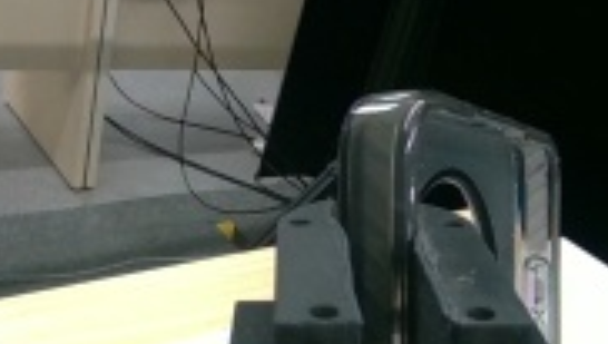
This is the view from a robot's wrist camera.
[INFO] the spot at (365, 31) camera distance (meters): 1.54
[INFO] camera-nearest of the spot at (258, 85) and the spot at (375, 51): spot at (375, 51)
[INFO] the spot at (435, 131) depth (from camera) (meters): 0.11
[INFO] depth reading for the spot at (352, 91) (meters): 1.61
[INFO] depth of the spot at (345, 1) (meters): 1.50
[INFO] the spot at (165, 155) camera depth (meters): 2.11
